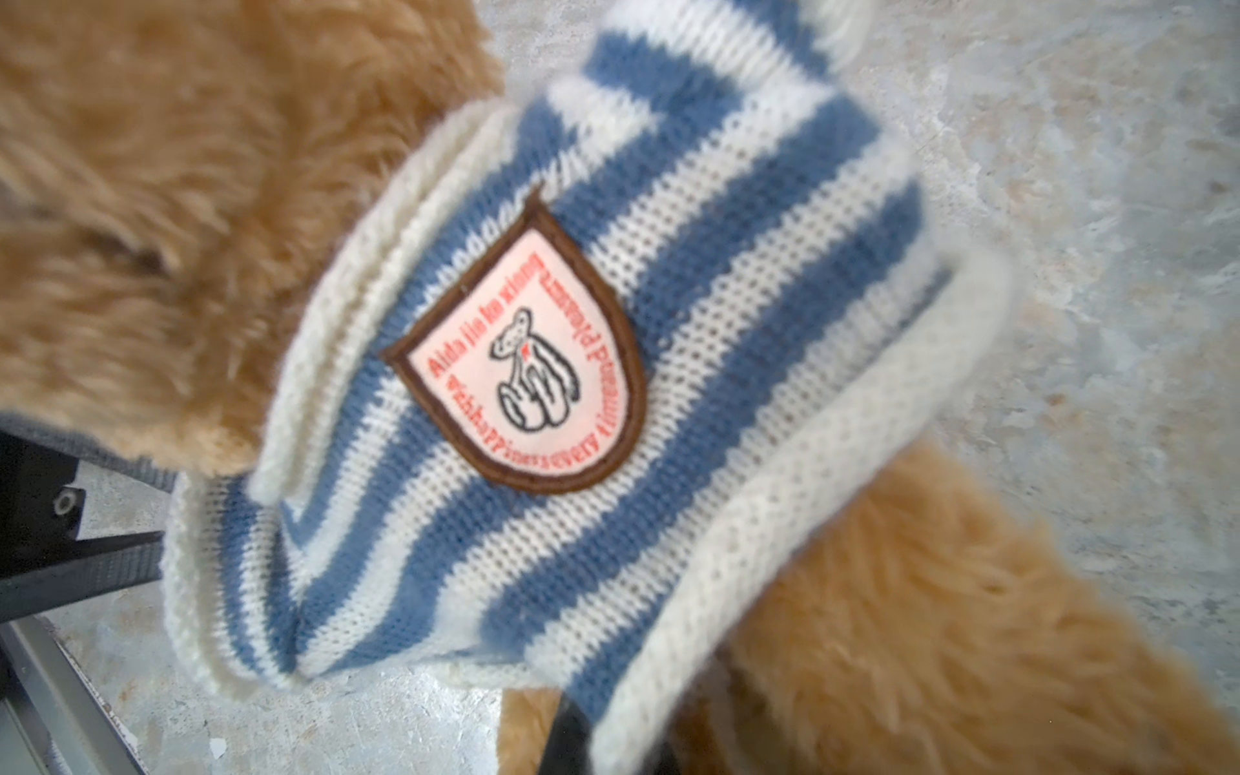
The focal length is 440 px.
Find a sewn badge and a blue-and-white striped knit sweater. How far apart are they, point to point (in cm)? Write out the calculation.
Sewn badge: pixel (518, 361), depth ≈ 6.4 cm
Blue-and-white striped knit sweater: pixel (730, 189), depth ≈ 6.0 cm
Gap in the image plane ≈ 3.7 cm
Depth gap = 6.4 − 6.0 = 0.4 cm
Total distance = √(gap in the image plane² + depth gap²) = √(3.7² + 0.4²) = 3.7 cm
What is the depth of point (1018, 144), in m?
0.172
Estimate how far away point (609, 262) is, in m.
0.060
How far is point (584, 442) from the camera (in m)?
0.063
